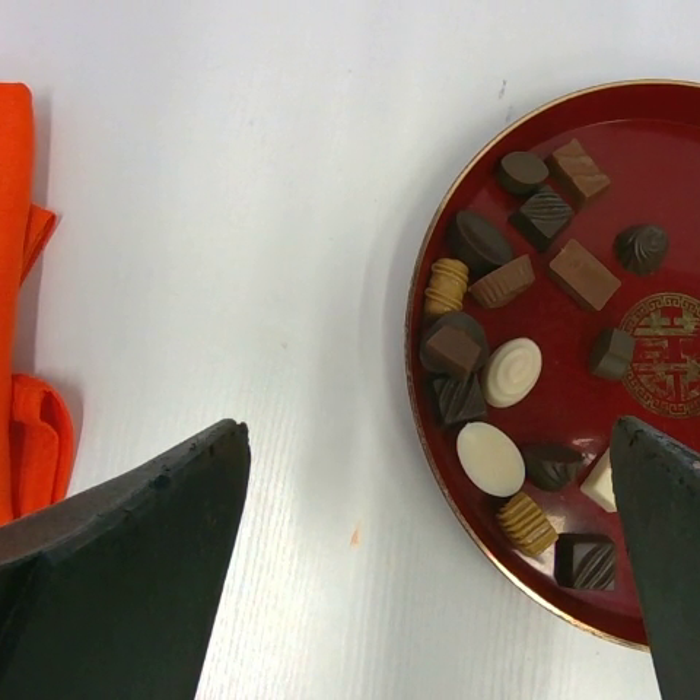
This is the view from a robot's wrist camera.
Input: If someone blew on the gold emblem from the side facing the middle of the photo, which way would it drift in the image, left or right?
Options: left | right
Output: right
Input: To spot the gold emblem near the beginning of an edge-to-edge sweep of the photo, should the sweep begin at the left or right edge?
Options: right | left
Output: right
